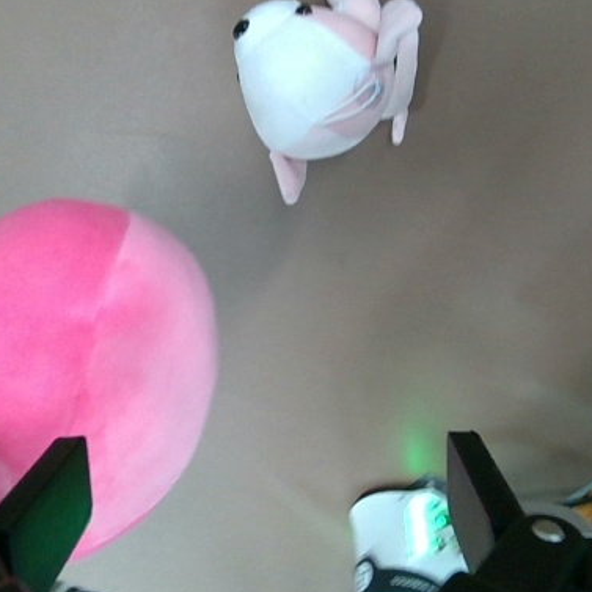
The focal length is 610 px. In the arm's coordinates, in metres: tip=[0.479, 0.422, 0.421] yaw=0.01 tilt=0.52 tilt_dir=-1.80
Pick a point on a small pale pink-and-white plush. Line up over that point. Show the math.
Small pale pink-and-white plush: pixel (314, 80)
Going straight down, the gripper lands at: (344, 69)
Gap right in the image ≈ -0.019 m
Gap up in the image ≈ -0.006 m
Image right, in the arm's axes = (cos(yaw), sin(yaw)) = (cos(0.01), sin(0.01)) = (1.000, 0.010)
Image up, in the arm's axes = (-sin(yaw), cos(yaw)) = (-0.010, 1.000)
Move = gap right · image right + gap up · image up = -0.019 · (1.000, 0.010) + (-0.006) · (-0.010, 1.000) = (-0.019, -0.006) m
Goal = tip + move = (0.479, 0.422) + (-0.019, -0.006) = (0.460, 0.416) m
Length of the move = √((-0.019)² + (-0.006)²) = 0.01992 m
Lined up before the move (within 0.02 m)? 0.01992 < 0.02, so yes
